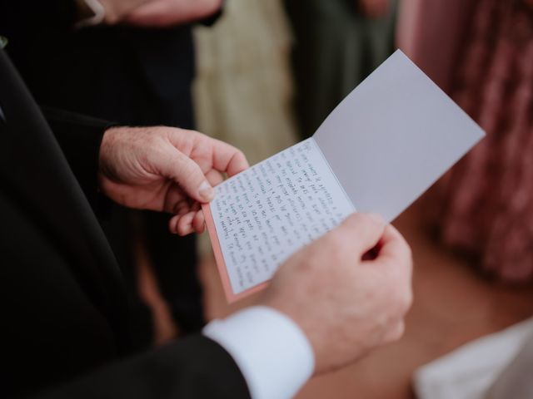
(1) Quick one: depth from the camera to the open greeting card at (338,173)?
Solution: Approx. 55.3 cm
